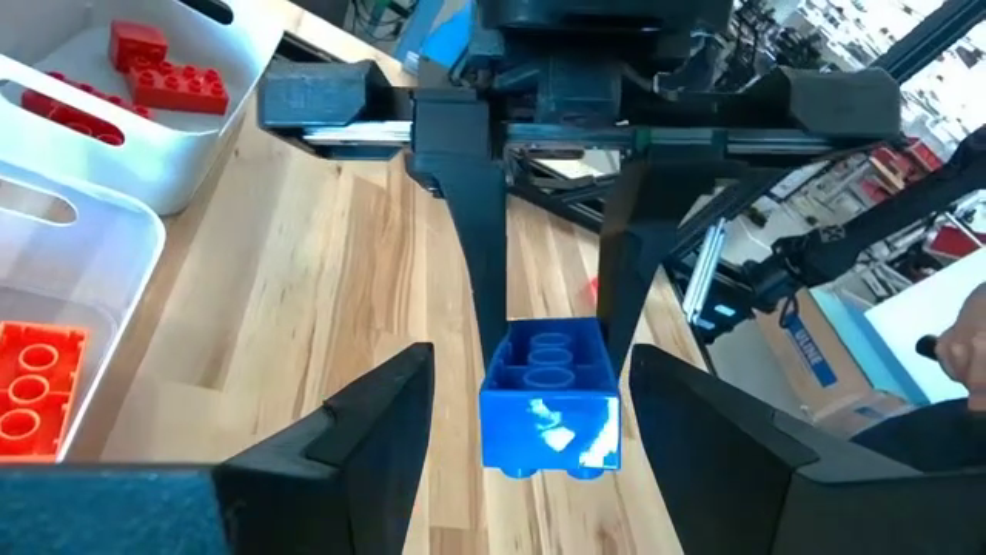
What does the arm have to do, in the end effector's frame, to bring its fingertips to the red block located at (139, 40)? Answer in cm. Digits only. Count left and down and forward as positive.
+28.2, -10.0, +31.6
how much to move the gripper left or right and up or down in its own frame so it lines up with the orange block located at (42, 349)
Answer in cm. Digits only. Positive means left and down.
+22.2, +5.3
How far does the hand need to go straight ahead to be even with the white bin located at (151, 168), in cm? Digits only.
20.7
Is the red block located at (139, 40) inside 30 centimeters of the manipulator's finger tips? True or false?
false
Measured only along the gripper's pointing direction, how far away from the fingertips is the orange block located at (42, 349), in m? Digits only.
0.108
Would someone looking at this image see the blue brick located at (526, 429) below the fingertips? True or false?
true
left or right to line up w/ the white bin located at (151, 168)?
left
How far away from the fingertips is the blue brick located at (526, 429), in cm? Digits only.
1.9
